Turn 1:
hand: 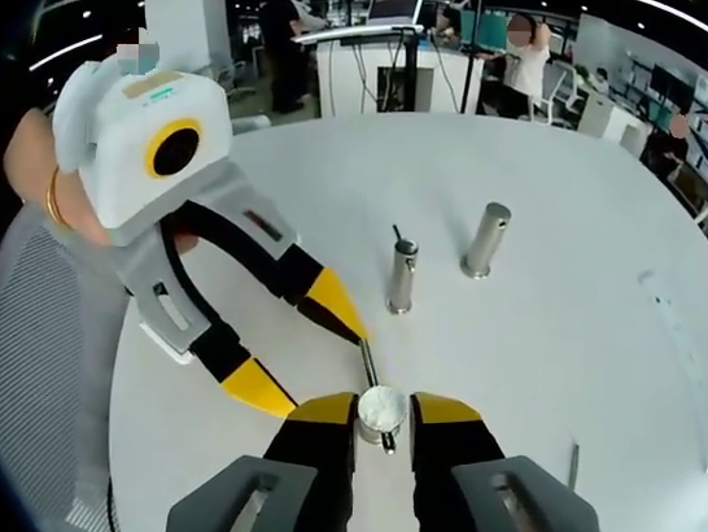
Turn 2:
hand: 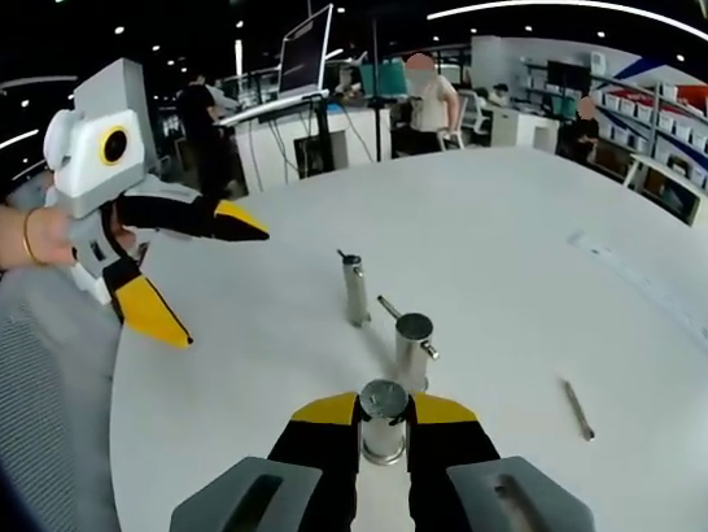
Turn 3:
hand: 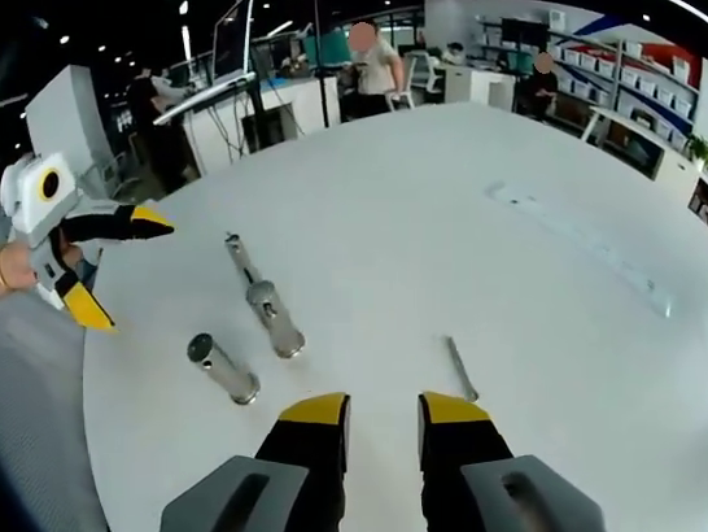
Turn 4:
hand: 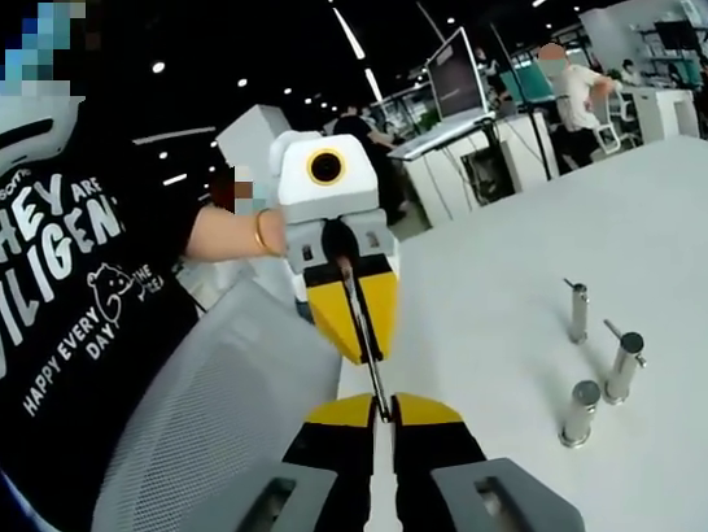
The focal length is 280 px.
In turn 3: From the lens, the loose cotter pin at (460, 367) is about 171 mm away.
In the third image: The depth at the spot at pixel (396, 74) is 1687 mm.
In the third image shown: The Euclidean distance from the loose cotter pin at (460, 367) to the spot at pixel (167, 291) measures 302 mm.
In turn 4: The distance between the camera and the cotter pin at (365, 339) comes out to 126 mm.
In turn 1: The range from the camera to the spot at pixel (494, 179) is 307 mm.
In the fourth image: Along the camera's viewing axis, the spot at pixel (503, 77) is 1287 mm out.
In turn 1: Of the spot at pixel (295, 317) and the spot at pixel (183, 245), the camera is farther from the spot at pixel (295, 317).
